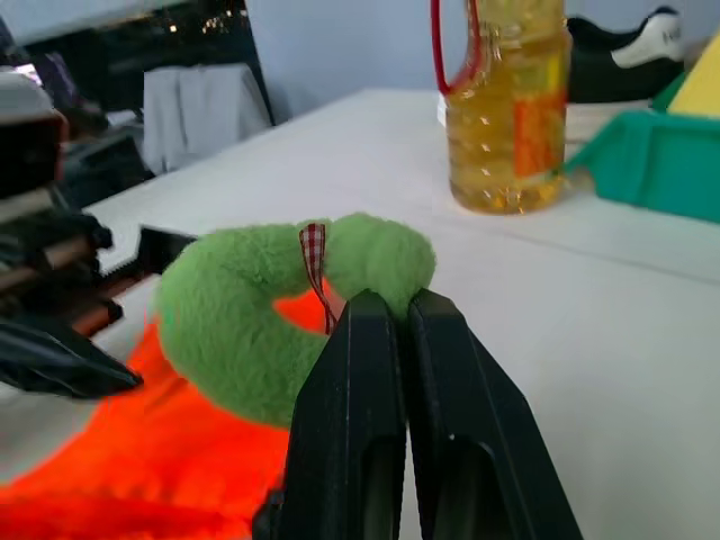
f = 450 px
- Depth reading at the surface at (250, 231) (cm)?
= 11.1
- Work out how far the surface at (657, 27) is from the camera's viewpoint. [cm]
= 40.7
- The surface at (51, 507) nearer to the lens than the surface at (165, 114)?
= Yes.
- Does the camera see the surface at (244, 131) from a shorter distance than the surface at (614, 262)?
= No.
